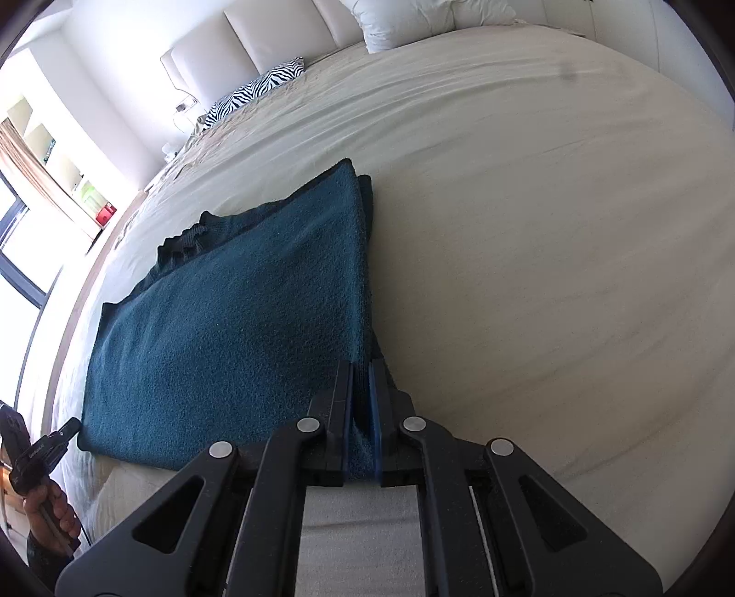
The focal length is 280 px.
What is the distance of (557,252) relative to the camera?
0.148 meters

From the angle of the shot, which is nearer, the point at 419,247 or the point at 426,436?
the point at 426,436

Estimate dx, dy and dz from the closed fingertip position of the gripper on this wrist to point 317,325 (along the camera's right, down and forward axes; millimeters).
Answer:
(-26, -19, 34)

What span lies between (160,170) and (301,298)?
2.376m

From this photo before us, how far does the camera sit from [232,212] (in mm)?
349

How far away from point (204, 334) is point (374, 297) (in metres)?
0.136

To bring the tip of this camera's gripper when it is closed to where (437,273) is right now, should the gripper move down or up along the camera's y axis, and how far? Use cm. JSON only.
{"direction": "up", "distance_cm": 5.0}

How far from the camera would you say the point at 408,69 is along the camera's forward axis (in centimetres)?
45.7

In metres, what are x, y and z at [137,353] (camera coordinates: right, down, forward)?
(-0.250, 0.065, 0.241)

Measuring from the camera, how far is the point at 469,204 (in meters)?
0.196

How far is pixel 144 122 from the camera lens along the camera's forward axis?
1.384 m

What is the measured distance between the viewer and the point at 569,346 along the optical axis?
0.119 metres

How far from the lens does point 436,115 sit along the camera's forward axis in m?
0.288

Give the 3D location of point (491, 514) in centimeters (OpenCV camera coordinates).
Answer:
(3.3, 5.4, 4.9)

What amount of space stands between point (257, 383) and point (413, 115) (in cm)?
34.5

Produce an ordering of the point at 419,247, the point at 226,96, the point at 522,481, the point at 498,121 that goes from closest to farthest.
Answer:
1. the point at 522,481
2. the point at 419,247
3. the point at 498,121
4. the point at 226,96

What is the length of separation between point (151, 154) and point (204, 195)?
2020mm

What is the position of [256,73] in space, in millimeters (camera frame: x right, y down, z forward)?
(-583, -1248, 1158)

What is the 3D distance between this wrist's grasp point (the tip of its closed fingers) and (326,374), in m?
0.024

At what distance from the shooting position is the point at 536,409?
0.365 feet

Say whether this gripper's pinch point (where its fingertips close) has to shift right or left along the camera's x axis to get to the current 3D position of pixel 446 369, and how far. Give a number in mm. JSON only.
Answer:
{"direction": "right", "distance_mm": 45}

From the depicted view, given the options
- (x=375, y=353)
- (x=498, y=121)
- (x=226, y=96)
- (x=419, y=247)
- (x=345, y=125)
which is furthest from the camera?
(x=226, y=96)

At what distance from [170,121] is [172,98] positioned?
0.191 m

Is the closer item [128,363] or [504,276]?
[504,276]

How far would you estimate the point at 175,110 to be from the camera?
1376 mm

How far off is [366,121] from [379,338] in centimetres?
32.5

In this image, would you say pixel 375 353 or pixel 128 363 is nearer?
pixel 375 353
